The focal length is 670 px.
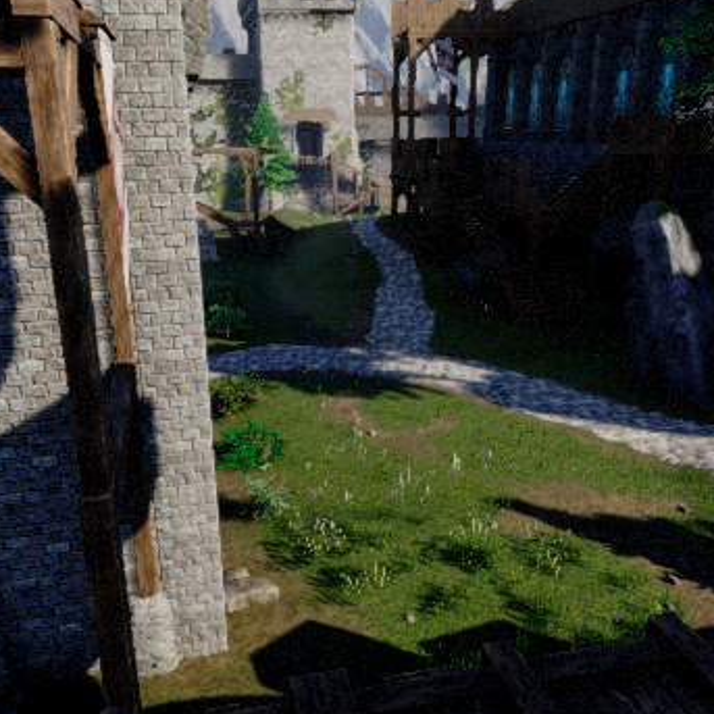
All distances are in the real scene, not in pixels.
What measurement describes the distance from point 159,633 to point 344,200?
6572cm

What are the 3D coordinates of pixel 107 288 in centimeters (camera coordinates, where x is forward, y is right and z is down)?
(919, -355, -98)

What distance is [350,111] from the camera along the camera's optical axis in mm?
70685

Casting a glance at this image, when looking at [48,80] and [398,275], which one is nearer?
[48,80]

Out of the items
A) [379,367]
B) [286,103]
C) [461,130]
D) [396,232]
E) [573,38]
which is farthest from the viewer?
[461,130]

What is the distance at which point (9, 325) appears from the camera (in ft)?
29.5

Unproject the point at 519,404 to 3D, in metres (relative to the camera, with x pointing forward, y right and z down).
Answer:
(22.60, 5.34, 1.56)

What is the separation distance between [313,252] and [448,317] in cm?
1489

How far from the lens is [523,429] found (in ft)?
68.1

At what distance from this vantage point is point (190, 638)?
1133cm

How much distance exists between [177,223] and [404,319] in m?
22.3

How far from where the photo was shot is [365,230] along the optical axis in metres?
42.6

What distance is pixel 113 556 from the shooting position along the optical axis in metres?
6.23

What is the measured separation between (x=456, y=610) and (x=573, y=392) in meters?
12.8

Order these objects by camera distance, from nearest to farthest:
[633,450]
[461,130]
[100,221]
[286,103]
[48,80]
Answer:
[48,80] < [100,221] < [633,450] < [286,103] < [461,130]

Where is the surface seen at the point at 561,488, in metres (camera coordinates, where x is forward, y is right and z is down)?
(17.44, 5.15, 3.31)

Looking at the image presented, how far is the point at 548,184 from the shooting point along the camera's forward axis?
36.8 metres

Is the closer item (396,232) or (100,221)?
(100,221)

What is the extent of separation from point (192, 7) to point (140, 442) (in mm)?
6942

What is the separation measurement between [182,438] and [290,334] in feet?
66.2

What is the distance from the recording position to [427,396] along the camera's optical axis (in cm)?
2328

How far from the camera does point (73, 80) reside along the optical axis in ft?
19.1

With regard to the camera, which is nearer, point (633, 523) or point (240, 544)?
point (240, 544)
